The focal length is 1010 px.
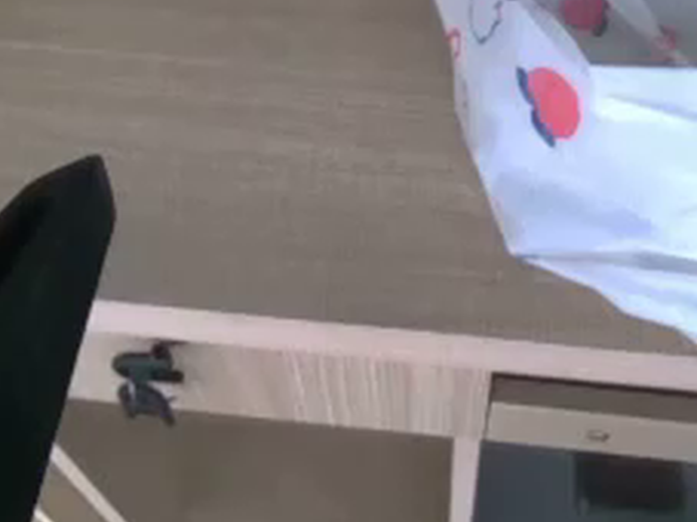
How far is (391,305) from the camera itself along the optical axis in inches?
15.48

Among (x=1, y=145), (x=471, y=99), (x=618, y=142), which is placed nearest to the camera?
(x=618, y=142)

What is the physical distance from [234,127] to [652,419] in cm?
22.8

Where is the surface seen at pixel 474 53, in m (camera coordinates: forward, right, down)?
(0.371, 0.046, -0.075)

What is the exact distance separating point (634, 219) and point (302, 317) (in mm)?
129

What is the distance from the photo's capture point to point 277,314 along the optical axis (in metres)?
0.394

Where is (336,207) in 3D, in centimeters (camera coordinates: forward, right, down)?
(41.9, -0.5, -2.1)

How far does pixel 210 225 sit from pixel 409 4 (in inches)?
5.82

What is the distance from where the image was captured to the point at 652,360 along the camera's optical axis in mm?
378

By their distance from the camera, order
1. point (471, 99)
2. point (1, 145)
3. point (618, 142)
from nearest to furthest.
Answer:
point (618, 142) → point (471, 99) → point (1, 145)

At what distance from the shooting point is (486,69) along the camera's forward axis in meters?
0.363

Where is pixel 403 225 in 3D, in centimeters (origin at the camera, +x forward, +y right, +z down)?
(41.2, 2.2, -1.3)

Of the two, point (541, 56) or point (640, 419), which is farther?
point (640, 419)

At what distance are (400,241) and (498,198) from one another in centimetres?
4.7

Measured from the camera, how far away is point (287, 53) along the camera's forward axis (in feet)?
1.522

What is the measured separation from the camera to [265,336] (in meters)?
0.403

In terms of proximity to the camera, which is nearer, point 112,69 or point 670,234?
point 670,234

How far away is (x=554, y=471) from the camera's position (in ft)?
3.512

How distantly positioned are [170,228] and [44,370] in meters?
0.313

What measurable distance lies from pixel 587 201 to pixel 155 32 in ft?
0.753

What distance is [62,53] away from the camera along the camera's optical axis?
471 mm

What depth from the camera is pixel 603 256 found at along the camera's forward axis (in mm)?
359

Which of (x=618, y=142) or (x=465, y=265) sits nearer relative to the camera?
(x=618, y=142)
